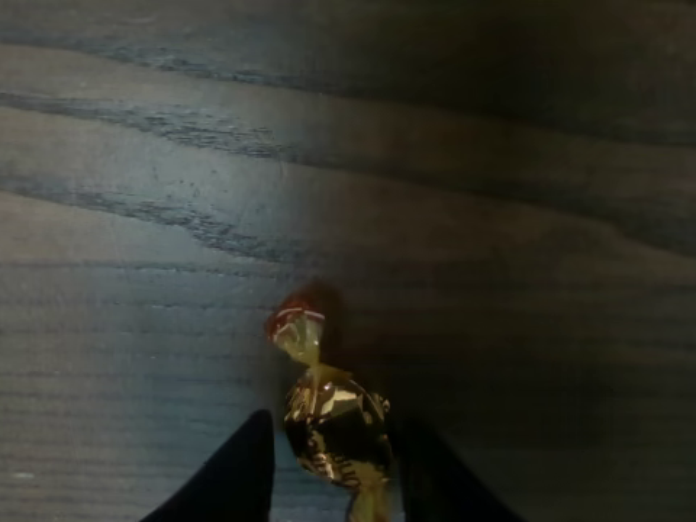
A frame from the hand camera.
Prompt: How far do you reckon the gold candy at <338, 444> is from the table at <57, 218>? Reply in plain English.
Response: That's roughly 0.075 m.

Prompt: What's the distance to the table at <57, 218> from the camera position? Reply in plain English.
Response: 0.099 m or so.

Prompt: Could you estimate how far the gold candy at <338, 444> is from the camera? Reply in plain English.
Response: Its depth is about 0.091 m.

